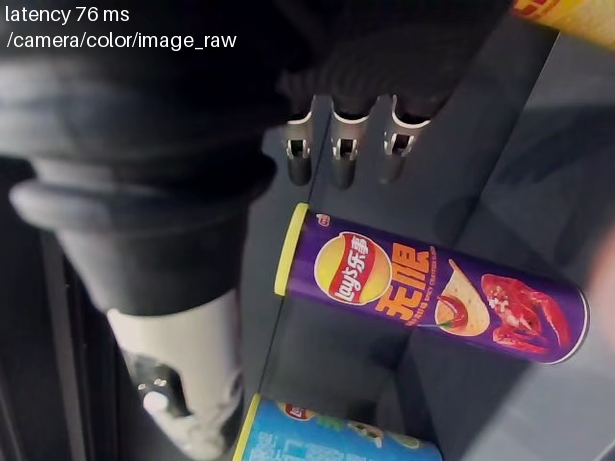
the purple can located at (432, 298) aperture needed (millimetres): 49
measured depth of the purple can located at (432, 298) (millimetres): 170
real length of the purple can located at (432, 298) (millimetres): 185
